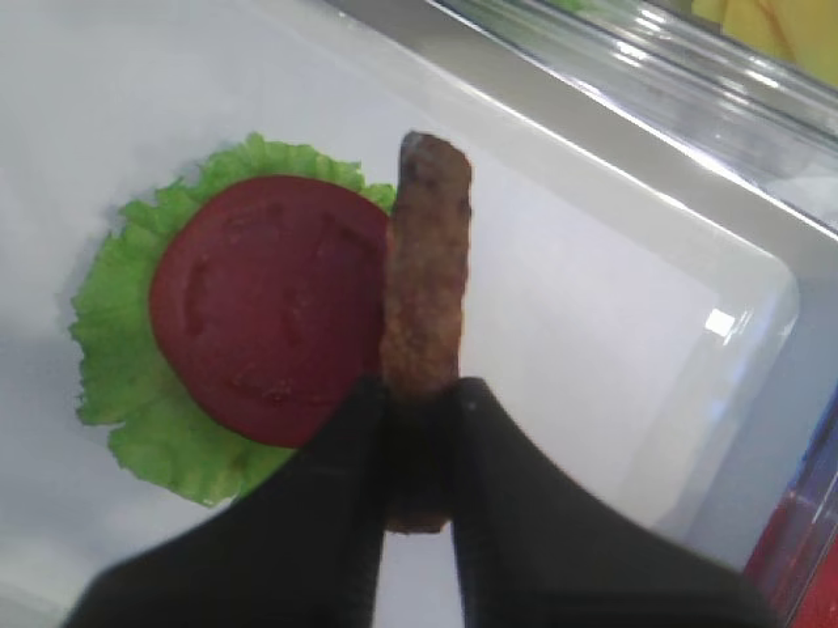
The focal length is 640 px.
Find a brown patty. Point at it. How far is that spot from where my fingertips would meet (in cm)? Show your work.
Where the fingertips would meet: pixel (420, 424), depth: about 12.2 cm
Brown patty: pixel (424, 308), depth: about 11.7 cm
Ahead = object depth - fingertip depth = 11.7 - 12.2 = -0.5 cm
Right of the fingertips: about 0.1 cm
Down from the fingertips: about -2.3 cm
Straight-line distance = sqrt(ahead^2 + right^2 + down^2) = sqrt((-0.5)^2 + 0.1^2 + (-2.3)^2) = 2.4 cm
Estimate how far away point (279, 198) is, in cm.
20.2
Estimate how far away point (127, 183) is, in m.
0.22
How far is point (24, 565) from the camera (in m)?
0.22
